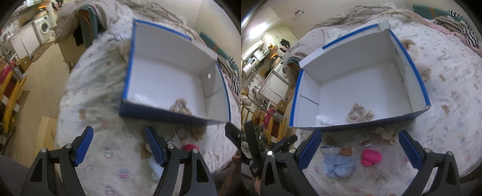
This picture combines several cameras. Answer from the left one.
Is the camera more than 9 cm away from the spot at (59, 121)?
(A) No (B) Yes
Answer:
(B)
Is the pink toy located at (189, 147) nearer to the point the photo was taken from than the tan curly toy located at (181, 107)?
(A) Yes (B) No
Answer:
(A)
Depth to the spot at (87, 65), please.
(A) 29 cm (B) 73 cm (C) 116 cm (D) 46 cm
Answer:
(A)
The spot at (152, 119) and the spot at (124, 57): which one is nearer to the camera?
(A) the spot at (152, 119) (B) the spot at (124, 57)
Answer:
(A)
